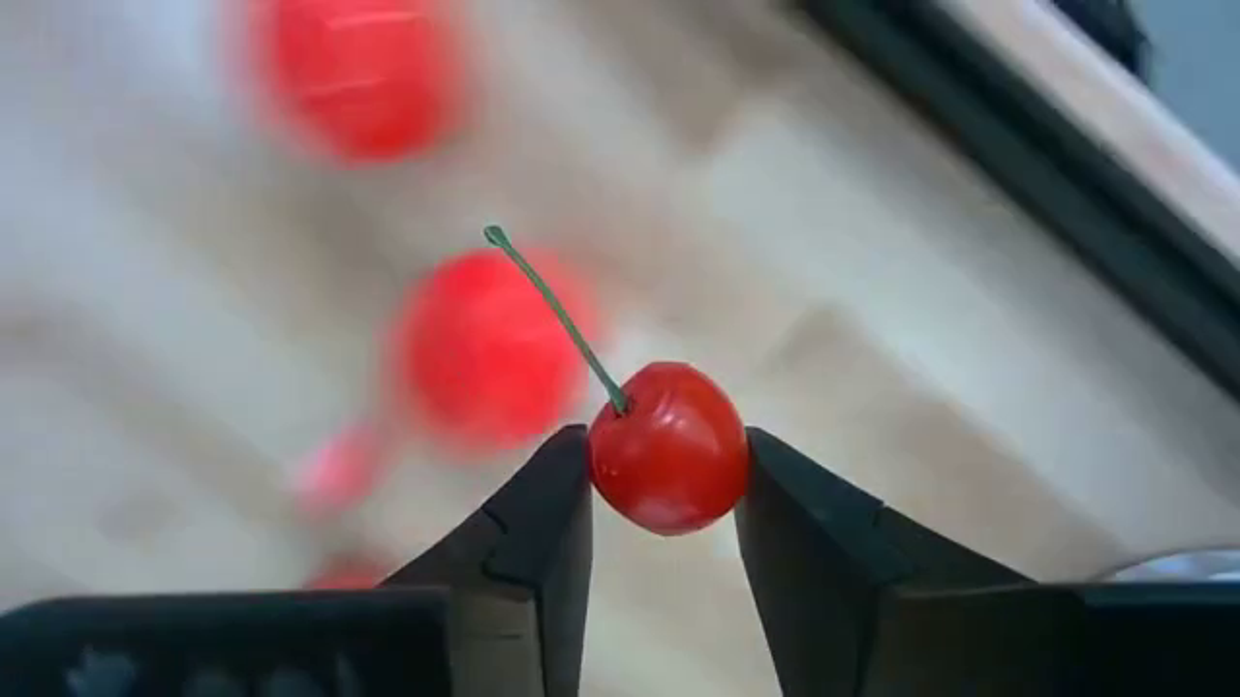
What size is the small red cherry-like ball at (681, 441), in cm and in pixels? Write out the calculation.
Physical span ≈ 2.4 cm
Edge pixels: (615, 508), (726, 397)
Apparent span = √((726 - 615)² + (508 - 397)²) = 157 px
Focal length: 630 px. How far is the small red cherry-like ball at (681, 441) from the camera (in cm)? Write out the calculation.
Depth = focal length · physical span / apparent span = 630 · 2.4 / 157 = 9.6 cm
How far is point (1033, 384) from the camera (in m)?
0.187
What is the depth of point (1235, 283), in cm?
16.2
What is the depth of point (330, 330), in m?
0.208
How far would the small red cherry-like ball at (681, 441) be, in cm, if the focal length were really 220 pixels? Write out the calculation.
Depth = focal length · physical span / apparent span = 220 · 2.4 / 157 = 3.4 cm
